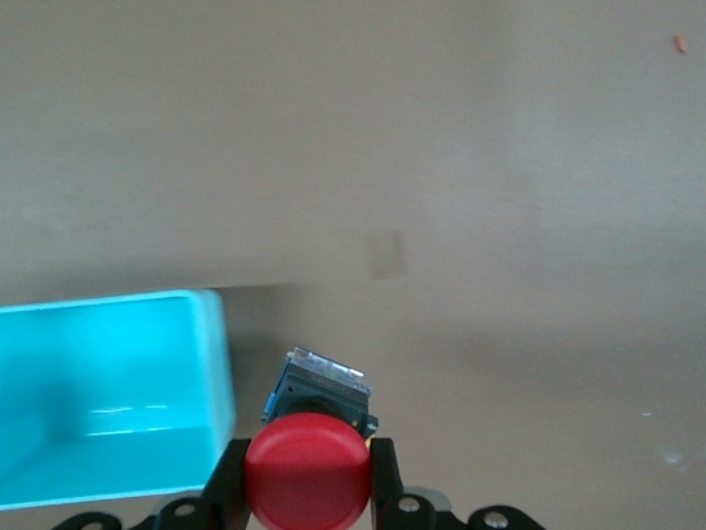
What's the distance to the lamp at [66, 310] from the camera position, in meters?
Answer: I can't find the lamp in this picture.
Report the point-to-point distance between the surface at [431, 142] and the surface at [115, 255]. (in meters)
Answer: 0.219 m
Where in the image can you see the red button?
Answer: [307, 475]
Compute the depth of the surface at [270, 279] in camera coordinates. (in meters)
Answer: 0.325 m
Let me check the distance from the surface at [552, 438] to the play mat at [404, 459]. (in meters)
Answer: This photo doesn't show any play mat.
